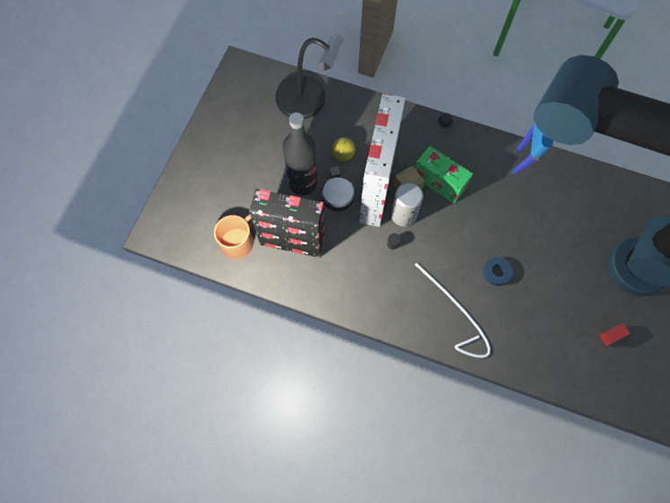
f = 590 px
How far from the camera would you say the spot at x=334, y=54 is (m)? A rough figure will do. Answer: 1.4 m
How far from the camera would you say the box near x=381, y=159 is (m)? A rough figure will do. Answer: 1.3 m
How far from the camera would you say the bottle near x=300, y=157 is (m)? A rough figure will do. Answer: 1.4 m
